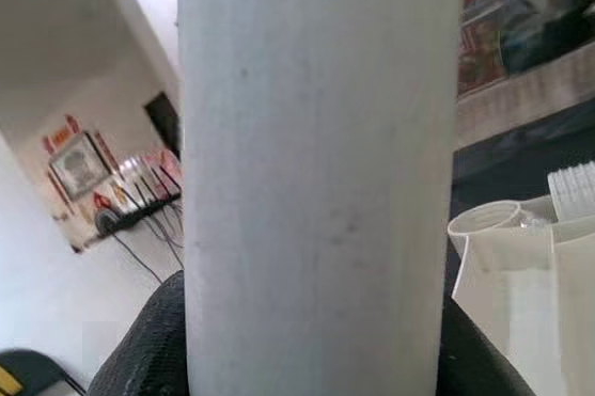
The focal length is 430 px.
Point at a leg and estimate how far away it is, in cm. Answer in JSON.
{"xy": [317, 237], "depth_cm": 5.3}
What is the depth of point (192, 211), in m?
0.059
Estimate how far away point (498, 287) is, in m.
0.351
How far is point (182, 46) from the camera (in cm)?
6.2
